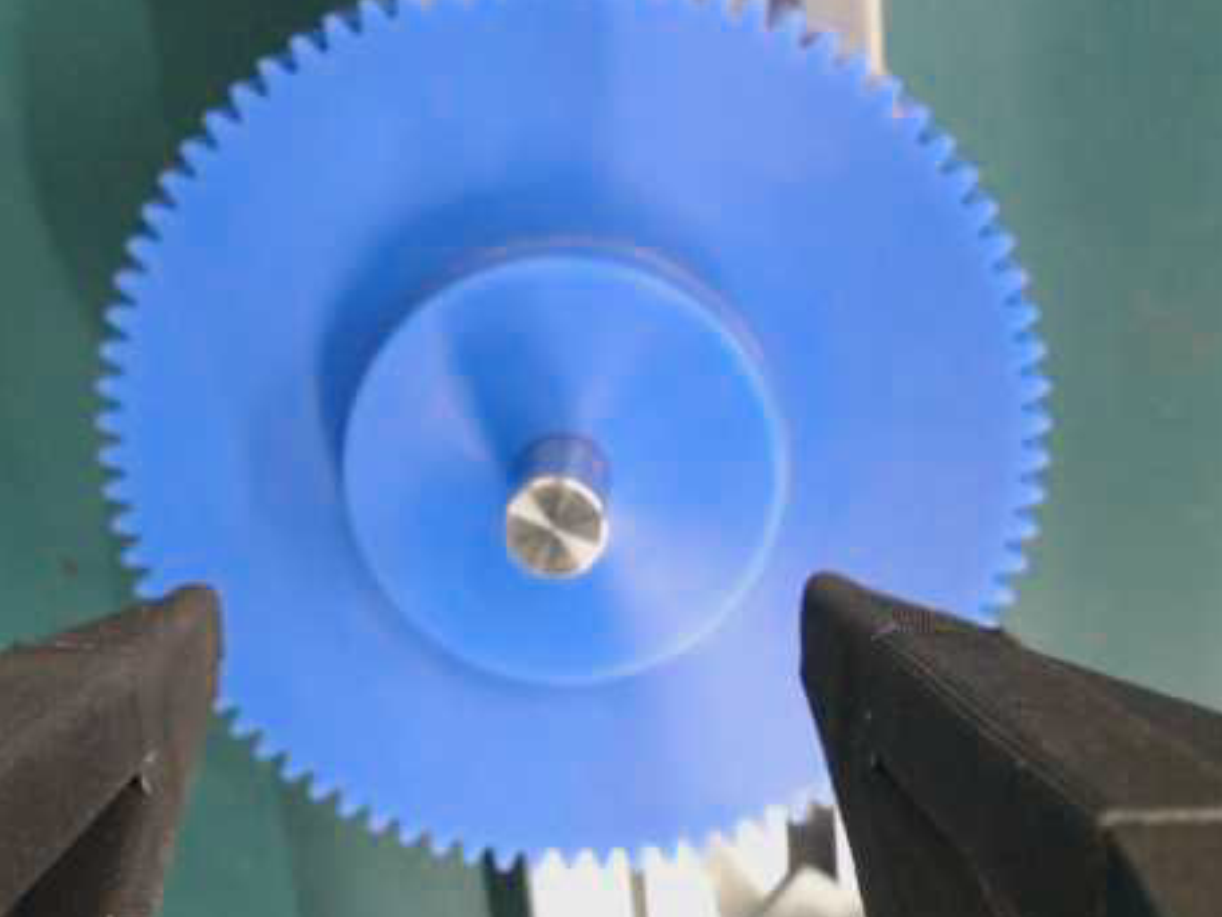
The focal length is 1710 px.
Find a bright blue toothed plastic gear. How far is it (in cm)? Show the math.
Pixel: (596, 205)
Edge pixels: (112, 441), (1039, 374)
Span in the image = sqrt((1039 - 112)^2 + (441 - 374)^2) = 929 px
Real span: about 12.0 cm
Distance = focal length * real span / span in the image = 1710 * 12.0 / 929 = 22.1 cm
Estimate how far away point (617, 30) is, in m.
0.202
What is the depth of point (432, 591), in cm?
21.7
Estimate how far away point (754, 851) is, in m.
0.265
